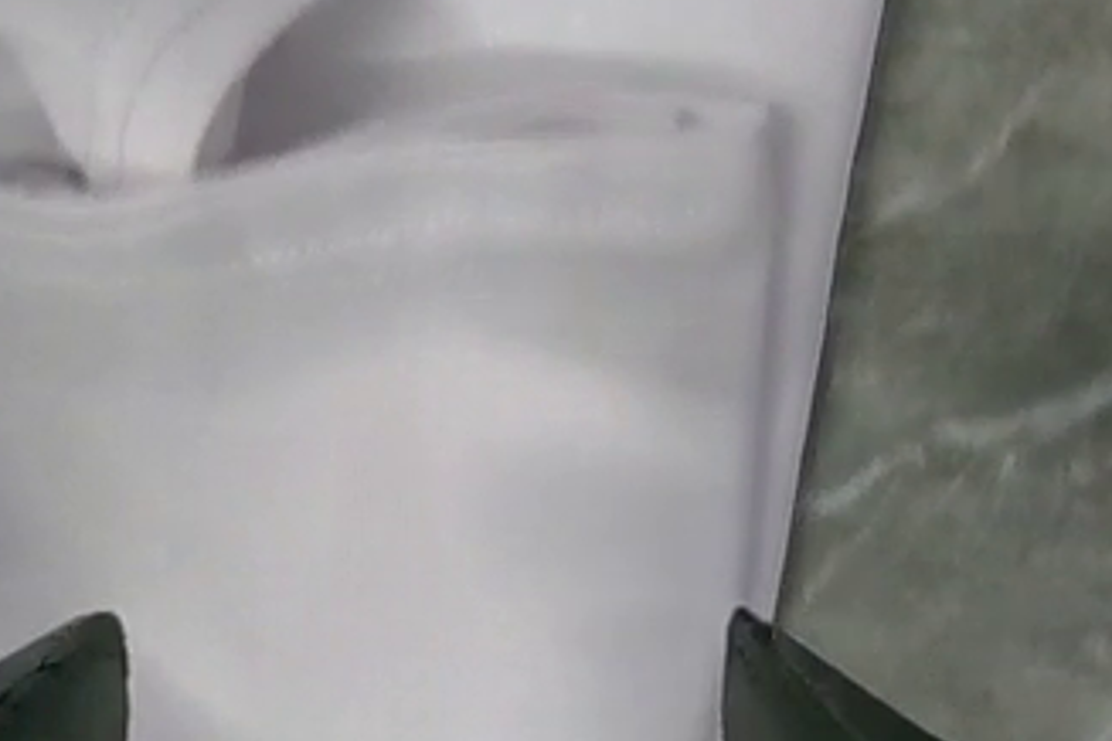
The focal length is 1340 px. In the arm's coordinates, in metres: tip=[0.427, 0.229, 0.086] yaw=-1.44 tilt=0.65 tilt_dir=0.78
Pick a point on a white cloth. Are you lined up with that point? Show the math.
White cloth: pixel (406, 412)
Spot straight below the gripper: (601, 471)
Error right in the picture ≈ -0.030 m
Error up in the picture ≈ 0.007 m
Picture right, in the arm's axes = (cos(yaw), sin(yaw)) = (cos(-1.44), sin(-1.44)) = (0.130, -0.991)
Picture up, in the arm's axes = (-sin(yaw), cos(yaw)) = (0.991, 0.130)
Move = error right × picture right + error up × picture up = -0.030 × (0.130, -0.991) + 0.007 × (0.991, 0.130) = (0.003, 0.031) m
Target = tip + move = (0.427, 0.229) + (0.003, 0.031) = (0.430, 0.260) m
Length of the move = √(0.003² + 0.031²) = 0.031 m
Lined up (within 0.02 m)? 0.031 ≥ 0.02, so no
